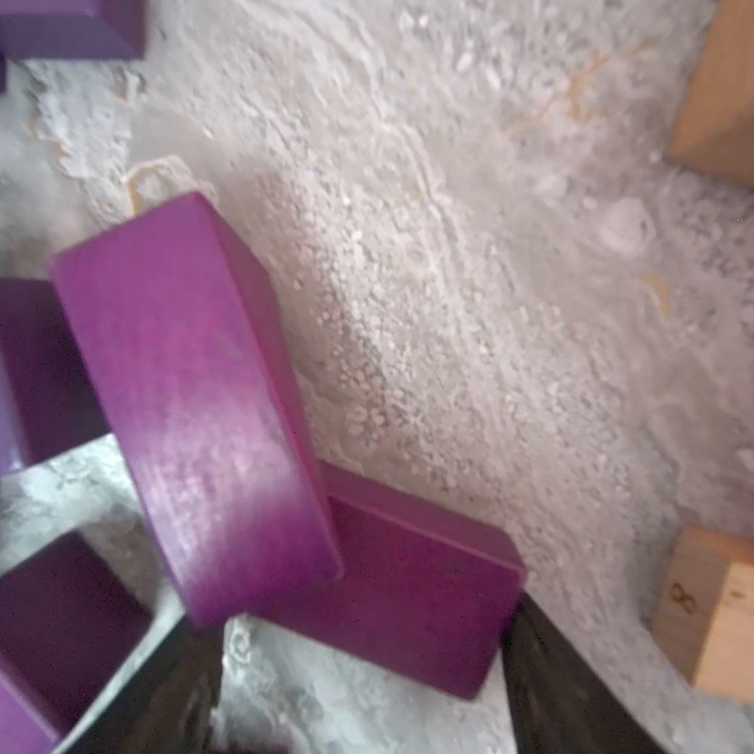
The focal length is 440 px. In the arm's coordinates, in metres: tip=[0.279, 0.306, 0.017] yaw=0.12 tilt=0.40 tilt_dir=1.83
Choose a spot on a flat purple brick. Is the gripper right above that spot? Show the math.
Flat purple brick: at (407, 591)
Where the gripper would land: (358, 616)
Error right in the image ~ 0.010 m
Error up in the image ~ 0.010 m
Image right, in the arm's axes = (cos(yaw), sin(yaw)) = (cos(0.12), sin(0.12)) = (0.993, 0.120)
Image up, in the arm's axes = (-sin(yaw), cos(yaw)) = (-0.120, 0.993)
Move = error right * image right + error up * image up = 0.010 * (0.993, 0.120) + 0.010 * (-0.120, 0.993) = (0.009, 0.011) m
Target = tip + move = (0.279, 0.306) + (0.009, 0.011) = (0.288, 0.317) m
Length of the move = sqrt(0.009**2 + 0.011**2) = 0.014 m
Lined up (within 0.02 m)? 0.014 < 0.02, so yes
